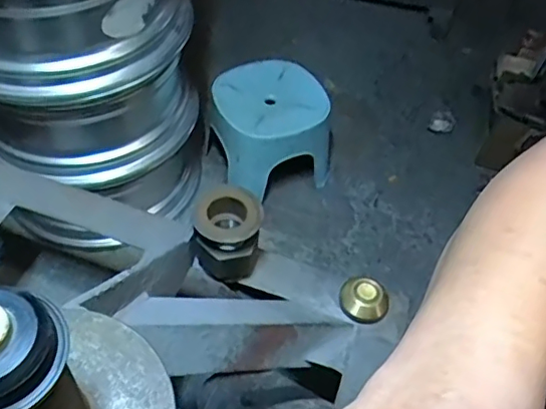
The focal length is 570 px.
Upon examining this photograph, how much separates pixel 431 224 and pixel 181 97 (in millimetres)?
542

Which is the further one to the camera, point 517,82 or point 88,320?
point 517,82

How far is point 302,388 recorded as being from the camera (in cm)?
67.6

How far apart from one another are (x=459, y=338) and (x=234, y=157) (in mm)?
935

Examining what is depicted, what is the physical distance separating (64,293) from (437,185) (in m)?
0.78

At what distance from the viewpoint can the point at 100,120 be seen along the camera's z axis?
0.93 metres

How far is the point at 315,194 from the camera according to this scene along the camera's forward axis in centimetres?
119.1

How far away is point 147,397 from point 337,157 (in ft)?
3.15

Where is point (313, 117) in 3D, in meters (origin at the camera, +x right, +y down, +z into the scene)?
(0.076, -0.163, 1.076)

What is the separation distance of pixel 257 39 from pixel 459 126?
1.717ft

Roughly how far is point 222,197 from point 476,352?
21.83 inches

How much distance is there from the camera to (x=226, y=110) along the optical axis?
1.08m

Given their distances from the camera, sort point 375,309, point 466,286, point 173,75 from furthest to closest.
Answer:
point 173,75 → point 375,309 → point 466,286

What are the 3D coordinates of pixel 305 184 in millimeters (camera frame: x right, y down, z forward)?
(67, -41, 1189)

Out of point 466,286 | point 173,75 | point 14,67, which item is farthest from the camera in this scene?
point 173,75

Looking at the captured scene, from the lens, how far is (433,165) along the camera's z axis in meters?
1.23

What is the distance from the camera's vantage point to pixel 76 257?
107.2 cm

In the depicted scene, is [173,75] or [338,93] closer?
[173,75]

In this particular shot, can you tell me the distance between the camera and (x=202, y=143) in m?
1.23

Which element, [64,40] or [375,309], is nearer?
[375,309]

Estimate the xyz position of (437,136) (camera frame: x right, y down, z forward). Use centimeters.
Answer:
(36.4, -15.0, 128.5)

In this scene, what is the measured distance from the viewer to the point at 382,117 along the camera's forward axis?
4.460 ft

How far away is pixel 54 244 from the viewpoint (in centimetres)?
108.0
